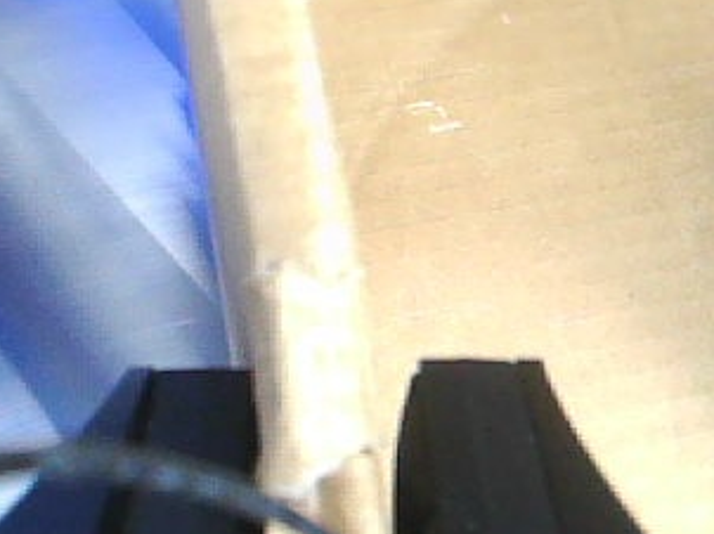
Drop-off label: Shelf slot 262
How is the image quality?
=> Soft, grainy and bright in places
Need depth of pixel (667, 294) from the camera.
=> About 306mm
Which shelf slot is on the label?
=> Slot 262
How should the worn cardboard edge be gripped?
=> Gently, without tearing it further
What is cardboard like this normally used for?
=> It is normally used for packing, storing or shipping goods.
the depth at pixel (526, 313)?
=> About 295mm
